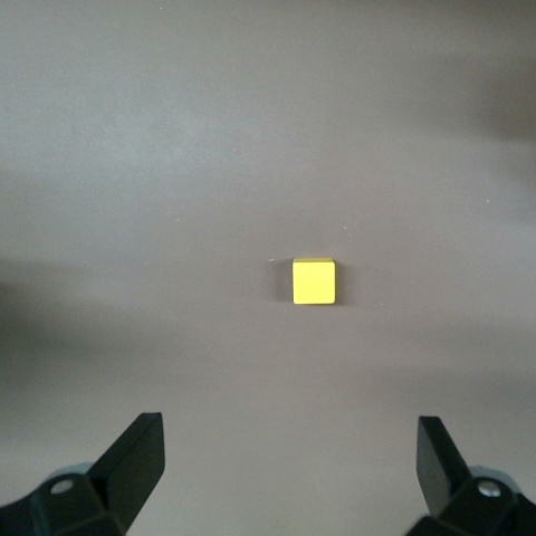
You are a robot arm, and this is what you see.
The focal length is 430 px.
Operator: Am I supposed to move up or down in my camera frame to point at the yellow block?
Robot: Up.
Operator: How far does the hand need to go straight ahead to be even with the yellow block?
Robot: 349 mm.
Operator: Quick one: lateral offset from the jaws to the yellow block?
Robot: Right by 4 mm.
